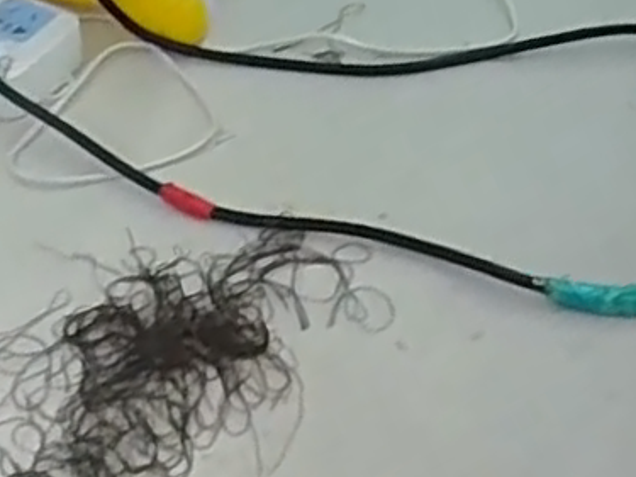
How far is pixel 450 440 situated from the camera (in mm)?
449

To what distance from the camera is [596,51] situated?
1.980ft

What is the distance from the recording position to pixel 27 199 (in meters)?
0.519

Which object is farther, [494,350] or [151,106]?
[151,106]

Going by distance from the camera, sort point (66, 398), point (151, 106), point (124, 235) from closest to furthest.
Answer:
point (66, 398)
point (124, 235)
point (151, 106)

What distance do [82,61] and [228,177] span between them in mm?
118

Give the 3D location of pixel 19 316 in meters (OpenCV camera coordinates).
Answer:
(-0.132, 0.035, 0.472)

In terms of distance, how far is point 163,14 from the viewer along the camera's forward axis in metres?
0.598

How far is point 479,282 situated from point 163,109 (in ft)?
0.628

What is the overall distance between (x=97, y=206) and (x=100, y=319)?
0.241 feet

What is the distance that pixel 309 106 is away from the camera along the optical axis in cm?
57.2

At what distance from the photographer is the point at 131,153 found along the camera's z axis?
553 mm

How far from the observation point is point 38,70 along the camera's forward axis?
1.843 feet

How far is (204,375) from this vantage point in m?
0.457

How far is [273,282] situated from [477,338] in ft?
0.302

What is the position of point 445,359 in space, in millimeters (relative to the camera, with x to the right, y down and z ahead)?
(53, 51, 473)

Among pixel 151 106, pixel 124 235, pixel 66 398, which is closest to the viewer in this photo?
pixel 66 398

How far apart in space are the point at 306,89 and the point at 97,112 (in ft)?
0.368

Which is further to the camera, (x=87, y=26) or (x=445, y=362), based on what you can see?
(x=87, y=26)

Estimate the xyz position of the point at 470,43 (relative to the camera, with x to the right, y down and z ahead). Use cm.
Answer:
(8.8, -11.4, 64.0)

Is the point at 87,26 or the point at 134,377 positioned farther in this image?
the point at 87,26

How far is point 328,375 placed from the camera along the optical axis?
465 millimetres

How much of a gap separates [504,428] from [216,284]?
0.449 feet
